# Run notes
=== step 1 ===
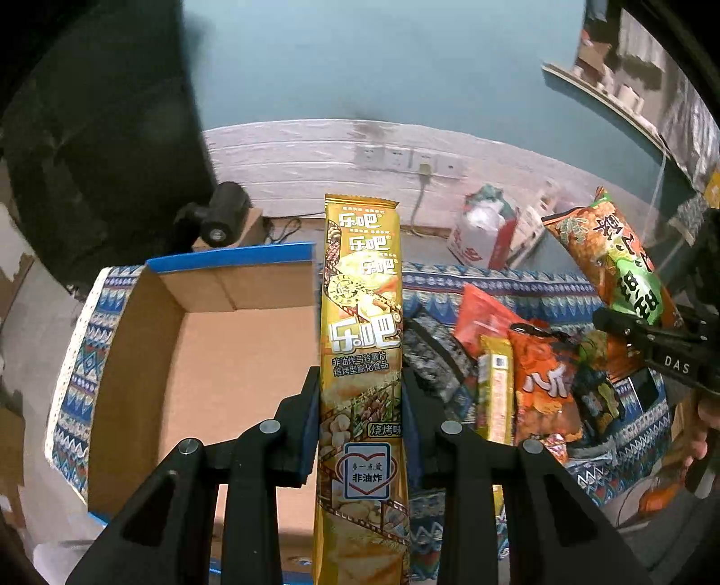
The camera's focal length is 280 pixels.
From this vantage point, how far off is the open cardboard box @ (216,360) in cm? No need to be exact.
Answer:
32 centimeters
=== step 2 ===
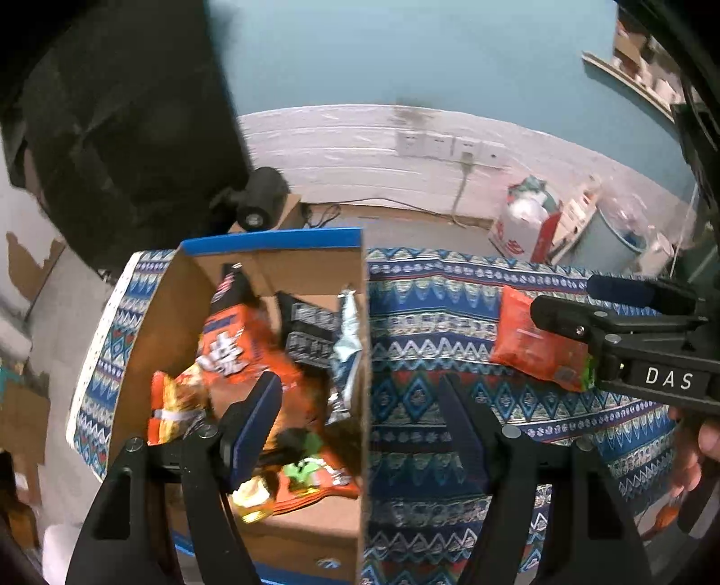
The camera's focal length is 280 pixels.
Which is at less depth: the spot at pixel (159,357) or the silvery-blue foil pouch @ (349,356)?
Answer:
the silvery-blue foil pouch @ (349,356)
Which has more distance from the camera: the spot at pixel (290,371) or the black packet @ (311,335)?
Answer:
the black packet @ (311,335)
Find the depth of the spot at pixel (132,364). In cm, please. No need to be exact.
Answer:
20 centimeters
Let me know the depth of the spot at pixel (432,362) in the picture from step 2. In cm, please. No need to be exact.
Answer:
28 centimeters
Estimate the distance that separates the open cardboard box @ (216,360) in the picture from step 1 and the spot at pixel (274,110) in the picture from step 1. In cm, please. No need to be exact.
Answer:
72 centimeters
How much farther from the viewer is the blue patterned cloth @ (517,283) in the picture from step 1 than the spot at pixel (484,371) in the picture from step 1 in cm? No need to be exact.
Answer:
10 centimeters
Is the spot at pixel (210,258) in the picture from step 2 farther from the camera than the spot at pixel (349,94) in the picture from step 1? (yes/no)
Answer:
no
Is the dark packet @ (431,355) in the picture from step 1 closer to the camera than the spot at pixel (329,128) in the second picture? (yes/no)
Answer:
yes
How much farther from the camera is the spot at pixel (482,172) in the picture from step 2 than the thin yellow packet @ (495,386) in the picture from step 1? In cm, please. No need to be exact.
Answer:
48 centimeters
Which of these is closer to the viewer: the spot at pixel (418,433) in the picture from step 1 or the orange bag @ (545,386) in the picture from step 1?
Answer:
the spot at pixel (418,433) in the picture from step 1
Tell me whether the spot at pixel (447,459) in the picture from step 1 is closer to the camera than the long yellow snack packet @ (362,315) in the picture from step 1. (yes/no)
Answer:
yes
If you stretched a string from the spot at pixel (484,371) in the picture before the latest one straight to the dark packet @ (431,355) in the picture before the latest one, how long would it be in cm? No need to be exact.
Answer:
7 centimeters
